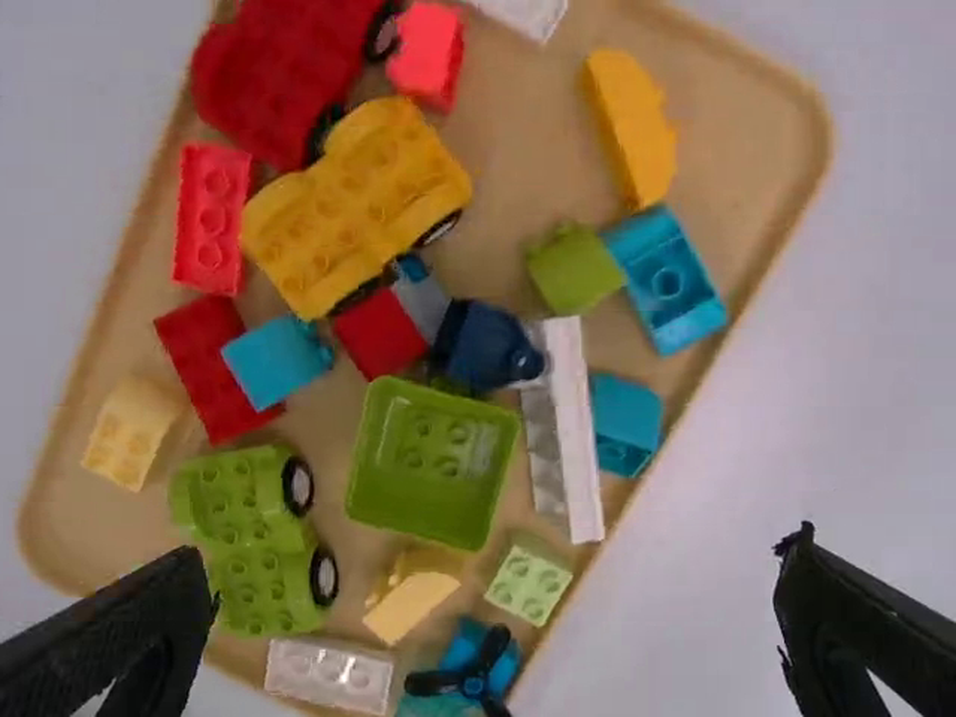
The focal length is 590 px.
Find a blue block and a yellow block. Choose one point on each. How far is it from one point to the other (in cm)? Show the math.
Blue block: at (675, 299), depth ≈ 24.9 cm
Yellow block: at (138, 414), depth ≈ 27.4 cm
Gap in the image plane ≈ 25.1 cm
Depth gap = 27.4 − 24.9 = 2.5 cm
Distance = √(gap in the image plane² + depth gap²) = √(25.1² + 2.5²) = 25.2 cm
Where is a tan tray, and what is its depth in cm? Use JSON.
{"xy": [755, 127], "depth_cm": 25.3}
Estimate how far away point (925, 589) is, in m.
0.287
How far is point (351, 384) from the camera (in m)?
0.283
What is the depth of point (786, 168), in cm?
25.5
